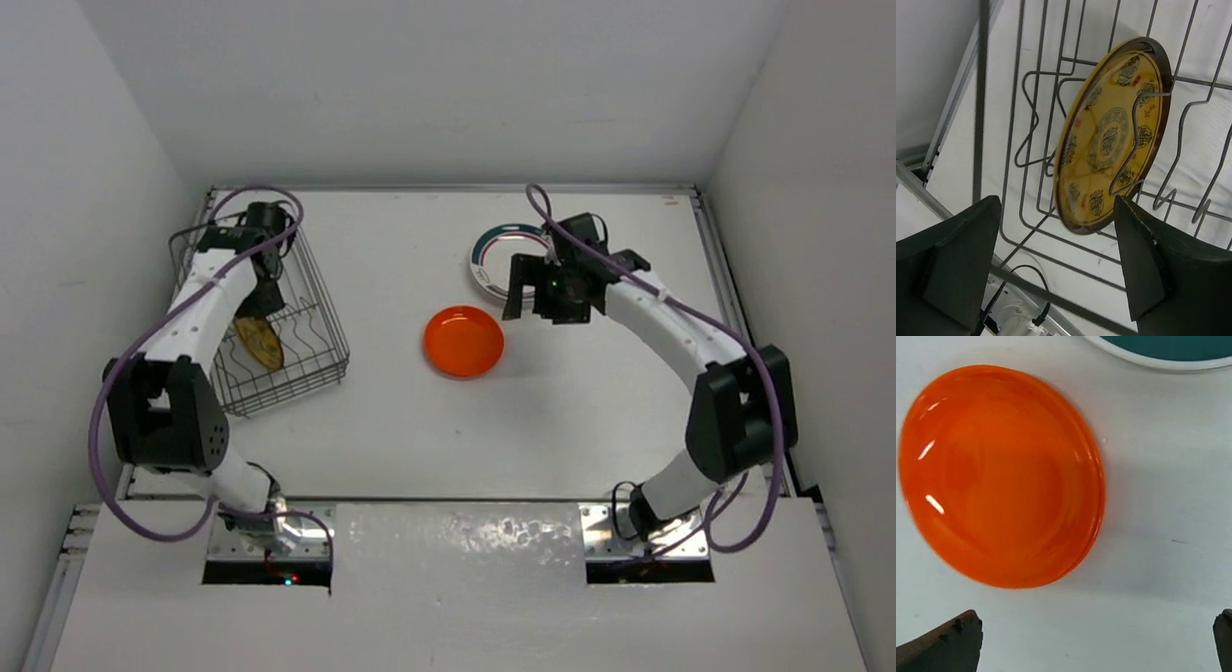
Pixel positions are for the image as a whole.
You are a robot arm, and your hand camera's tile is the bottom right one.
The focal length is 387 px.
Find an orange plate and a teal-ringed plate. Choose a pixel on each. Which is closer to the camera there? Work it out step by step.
Orange plate: at (1001, 475), depth ≈ 27.3 cm
Teal-ringed plate: at (1195, 342), depth ≈ 19.5 cm
Compare the depths: 19.5 < 27.3
Closer to the camera: teal-ringed plate
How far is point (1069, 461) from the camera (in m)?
0.253
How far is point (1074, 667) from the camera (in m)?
0.318
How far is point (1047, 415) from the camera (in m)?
0.245
